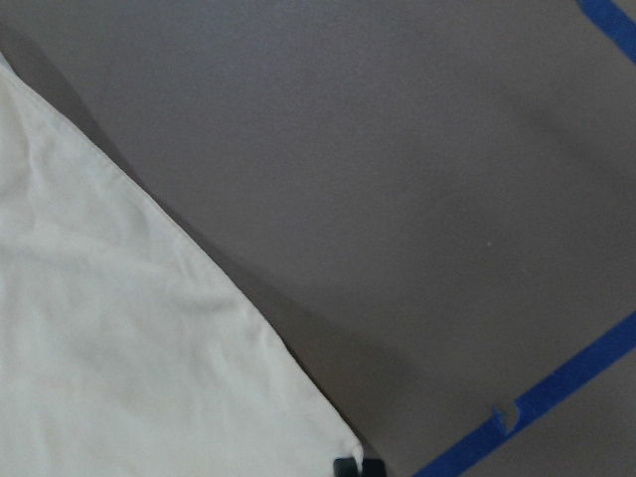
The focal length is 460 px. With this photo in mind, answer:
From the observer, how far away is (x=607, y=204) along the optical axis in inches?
6.73

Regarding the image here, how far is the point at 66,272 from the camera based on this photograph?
21.5 centimetres

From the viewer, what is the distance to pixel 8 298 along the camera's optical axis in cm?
22.0

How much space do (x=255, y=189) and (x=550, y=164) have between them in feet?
0.388

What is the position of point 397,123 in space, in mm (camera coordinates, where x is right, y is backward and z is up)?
(32, -188, 46)

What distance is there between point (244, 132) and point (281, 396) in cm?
11.3

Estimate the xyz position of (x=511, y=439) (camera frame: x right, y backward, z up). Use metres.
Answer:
(0.074, -0.176, -0.078)

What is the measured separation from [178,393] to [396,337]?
98 millimetres

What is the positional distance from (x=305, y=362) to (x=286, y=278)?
0.036 metres

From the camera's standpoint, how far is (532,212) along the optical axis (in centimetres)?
17.6

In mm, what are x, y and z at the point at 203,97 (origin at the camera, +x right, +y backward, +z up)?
(-52, -206, 62)

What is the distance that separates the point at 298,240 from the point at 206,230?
0.140 feet

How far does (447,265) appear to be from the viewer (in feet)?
0.598

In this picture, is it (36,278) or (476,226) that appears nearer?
(476,226)

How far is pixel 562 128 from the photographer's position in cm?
17.5

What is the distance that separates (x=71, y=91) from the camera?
22.0 cm

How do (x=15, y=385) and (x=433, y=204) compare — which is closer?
(x=433, y=204)

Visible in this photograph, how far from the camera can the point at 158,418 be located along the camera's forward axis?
0.203 metres

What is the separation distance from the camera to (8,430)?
0.217 meters

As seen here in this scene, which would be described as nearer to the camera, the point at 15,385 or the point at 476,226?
the point at 476,226

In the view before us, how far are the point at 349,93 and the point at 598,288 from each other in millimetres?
123
